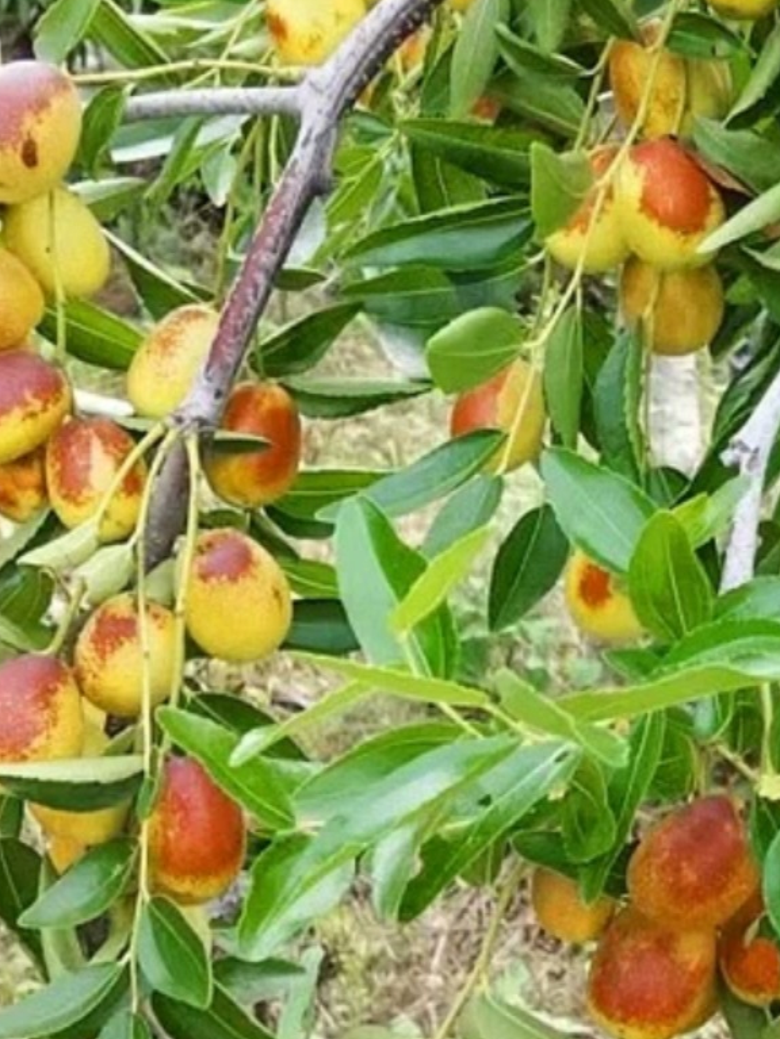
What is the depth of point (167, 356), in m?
0.607
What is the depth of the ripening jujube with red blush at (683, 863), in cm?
47.2
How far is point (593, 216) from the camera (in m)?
0.602
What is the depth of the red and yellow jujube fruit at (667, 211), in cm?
58.8
